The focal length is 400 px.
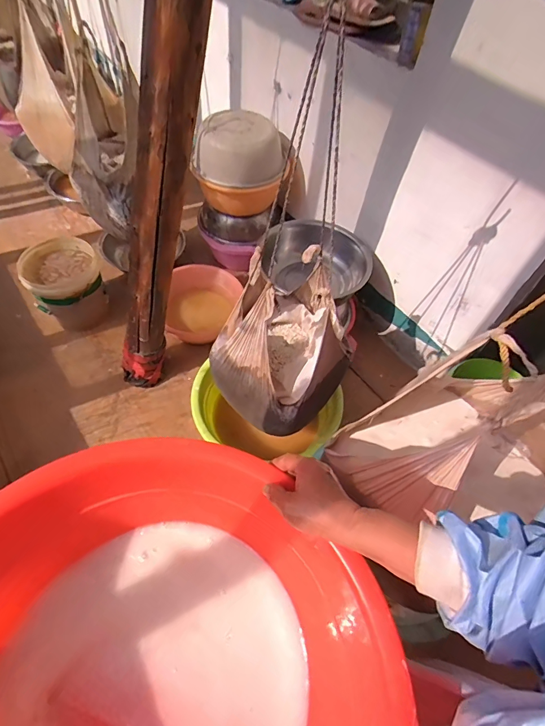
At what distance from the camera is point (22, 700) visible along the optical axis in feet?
1.390

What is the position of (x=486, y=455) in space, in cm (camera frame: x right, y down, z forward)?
(40.9, 17.6, 76.8)

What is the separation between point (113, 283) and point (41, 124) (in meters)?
0.738

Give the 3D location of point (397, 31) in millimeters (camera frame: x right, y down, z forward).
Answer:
(336, -890, 1078)

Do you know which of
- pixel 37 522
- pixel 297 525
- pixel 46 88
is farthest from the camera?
pixel 46 88

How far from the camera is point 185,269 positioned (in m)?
1.678

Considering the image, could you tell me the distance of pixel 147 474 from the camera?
18.61 inches

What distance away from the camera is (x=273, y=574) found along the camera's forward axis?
1.678 feet

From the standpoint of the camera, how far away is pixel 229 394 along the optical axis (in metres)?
1.093

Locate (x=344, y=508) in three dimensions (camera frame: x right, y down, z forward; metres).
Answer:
(0.067, 0.133, 0.369)

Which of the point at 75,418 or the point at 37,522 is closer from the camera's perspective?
the point at 37,522

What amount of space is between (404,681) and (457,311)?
3.790ft

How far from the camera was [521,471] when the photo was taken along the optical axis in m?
0.752

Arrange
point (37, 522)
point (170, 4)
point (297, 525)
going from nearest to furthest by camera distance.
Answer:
point (297, 525), point (37, 522), point (170, 4)

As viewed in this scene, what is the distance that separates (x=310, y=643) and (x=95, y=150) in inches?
56.43

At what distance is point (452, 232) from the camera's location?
1197 millimetres

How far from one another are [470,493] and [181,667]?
531mm

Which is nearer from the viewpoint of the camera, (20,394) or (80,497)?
(80,497)

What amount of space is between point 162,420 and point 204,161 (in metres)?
0.931

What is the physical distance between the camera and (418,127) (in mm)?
1116

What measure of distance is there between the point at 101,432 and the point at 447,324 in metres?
1.215

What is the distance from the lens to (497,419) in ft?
1.498

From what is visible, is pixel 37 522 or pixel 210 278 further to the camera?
pixel 210 278
